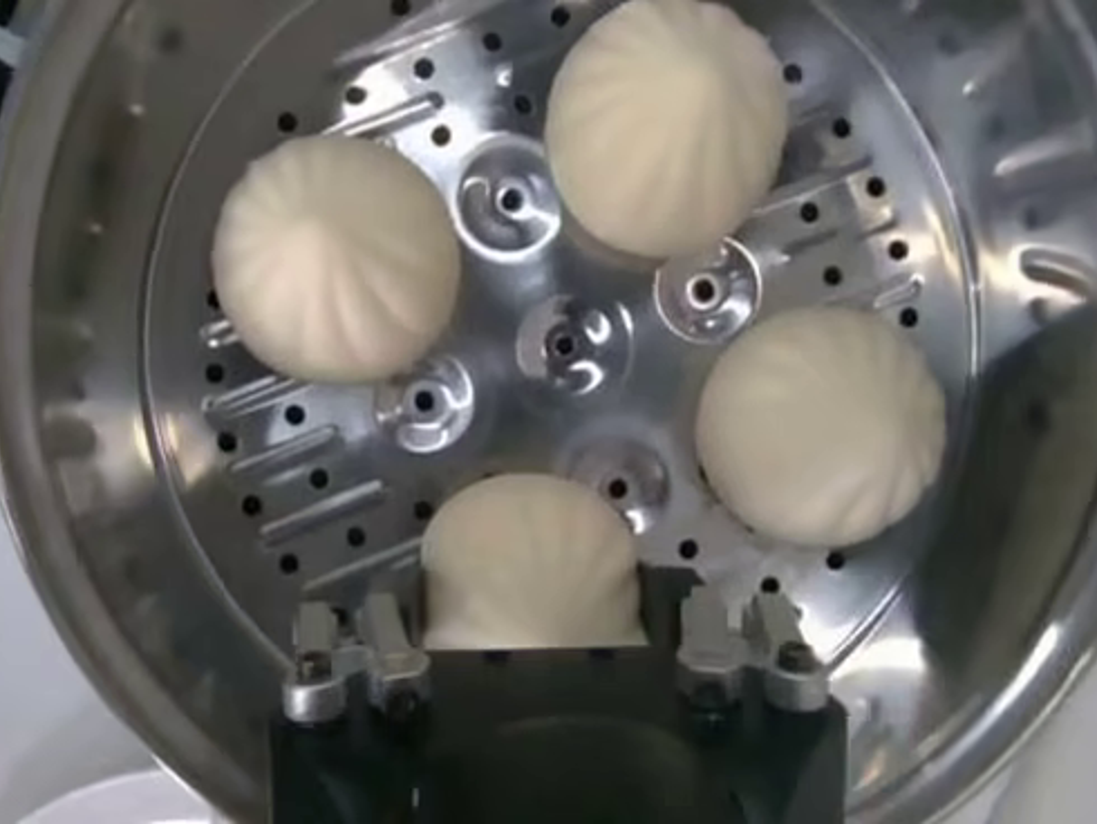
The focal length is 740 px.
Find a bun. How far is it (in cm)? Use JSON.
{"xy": [533, 563], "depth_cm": 22.3}
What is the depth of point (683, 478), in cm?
25.3
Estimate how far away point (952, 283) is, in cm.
24.5
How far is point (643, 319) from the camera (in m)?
0.251
